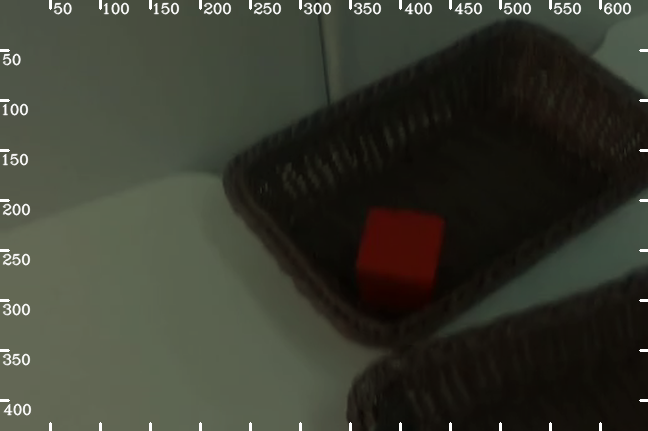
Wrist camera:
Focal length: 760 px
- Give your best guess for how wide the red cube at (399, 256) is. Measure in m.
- 0.051 metres
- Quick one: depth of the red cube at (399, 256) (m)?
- 0.479 metres
